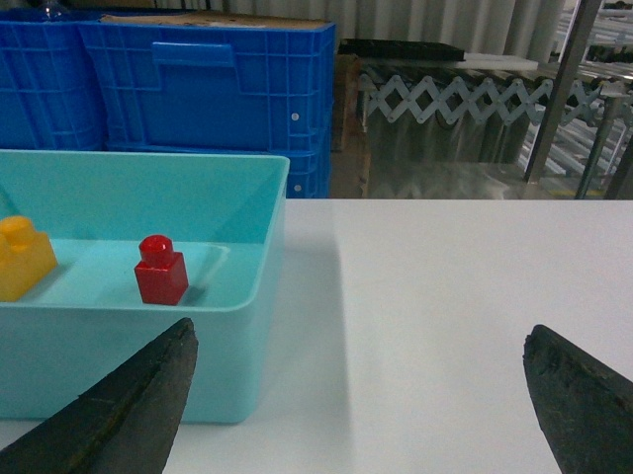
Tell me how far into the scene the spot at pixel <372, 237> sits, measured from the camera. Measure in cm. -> 46.0 centimetres.
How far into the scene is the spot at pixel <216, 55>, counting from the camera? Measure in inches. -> 19.3 inches.
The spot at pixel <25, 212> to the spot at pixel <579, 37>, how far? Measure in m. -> 1.223 metres.
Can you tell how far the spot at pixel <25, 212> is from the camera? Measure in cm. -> 39.2 centimetres.
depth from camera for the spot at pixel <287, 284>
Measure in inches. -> 14.7 inches.
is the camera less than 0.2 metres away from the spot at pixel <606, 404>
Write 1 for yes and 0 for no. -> 1
